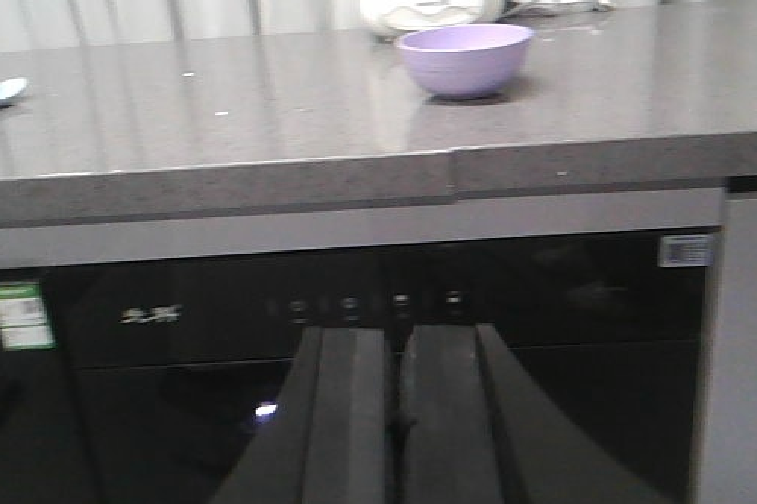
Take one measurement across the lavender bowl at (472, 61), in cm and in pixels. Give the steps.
Real size ≈ 11.2 cm
Endpoints: (404, 61), (522, 61)
Apparent size = 522 − 404 = 118 px
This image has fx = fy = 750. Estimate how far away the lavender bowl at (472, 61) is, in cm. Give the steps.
Distance from the camera = focal length × real size ÷ apparent size = 750 × 11.2 ÷ 118 = 71.2 cm
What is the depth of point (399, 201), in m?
0.63
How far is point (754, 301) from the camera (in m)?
0.65
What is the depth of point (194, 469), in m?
0.75
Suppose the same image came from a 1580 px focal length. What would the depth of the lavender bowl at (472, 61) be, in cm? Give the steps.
Distance from the camera = focal length × real size ÷ apparent size = 1580 × 11.2 ÷ 118 = 150.0 cm
